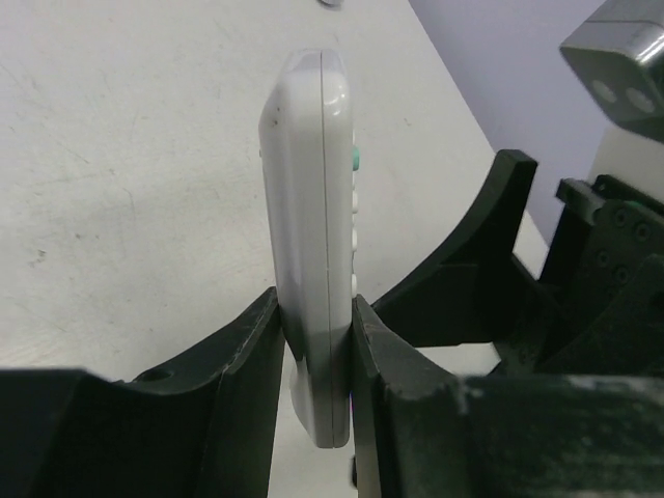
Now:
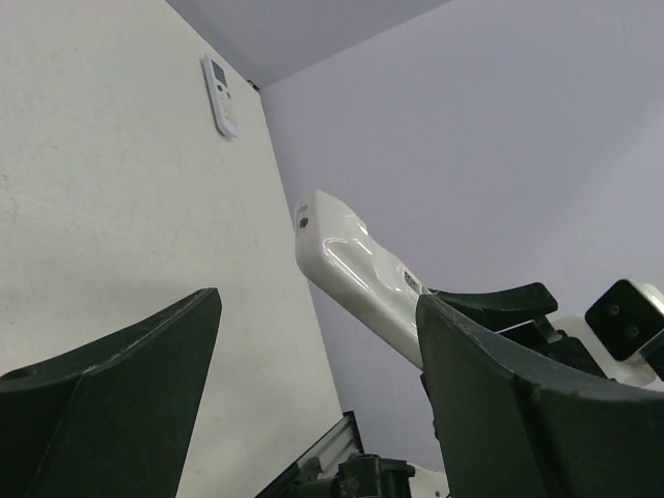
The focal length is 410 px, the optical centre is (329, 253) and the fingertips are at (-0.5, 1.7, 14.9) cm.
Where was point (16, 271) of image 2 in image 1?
[151, 257]
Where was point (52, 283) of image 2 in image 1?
[188, 256]
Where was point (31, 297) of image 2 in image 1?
[174, 275]
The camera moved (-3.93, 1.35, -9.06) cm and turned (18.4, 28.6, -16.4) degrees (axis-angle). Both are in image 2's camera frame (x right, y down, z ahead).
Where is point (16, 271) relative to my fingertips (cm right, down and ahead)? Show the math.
Match in image 1: (151, 257)
Lens distortion: small
Corrected for the turn = (151, 257) rotated by (-18.4, -28.6, 16.4) degrees = (-228, 310)
Shift in x = -228 − 16 = -244 px
Pixels from centre = -228 − 329 = -557 px
Depth = (focal length × move right − pixels from centre × move ahead) ÷ shift = (410 × (-3.93) − (-557) × (-9.06)) ÷ (-244) = (-1611.3 − 5046.42) ÷ (-244) = -6657.72 ÷ (-244) = 27.3 cm
Right of the camera ≈ -21.3 cm
Down from the camera ≈ 1.2 cm
From the fingertips = (right, down, depth) − fingertips = (-21.3, 1.2, 27.3) − (-0.5, 1.7, 14.9) = (-20.8, -0.5, 12.4) cm
Between the fingers? no
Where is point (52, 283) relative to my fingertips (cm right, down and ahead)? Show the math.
Match in image 1: (188, 256)
Lens distortion: small
Corrected for the turn = (188, 256) rotated by (-18.4, -28.6, 16.4) degrees = (-150, 324)
Shift in x = -150 − 52 = -202 px
Pixels from centre = -150 − 329 = -479 px
Depth = (focal length × move right − pixels from centre × move ahead) ÷ shift = (410 × (-3.93) − (-479) × (-9.06)) ÷ (-202) = (-1611.3 − 4339.74) ÷ (-202) = -5951.04 ÷ (-202) = 29.5 cm
Right of the camera ≈ -20.3 cm
Down from the camera ≈ 2.2 cm
From the fingertips = (right, down, depth) − fingertips = (-20.3, 2.2, 29.5) − (-0.5, 1.7, 14.9) = (-19.8, 0.5, 14.6) cm
Between the fingers? no
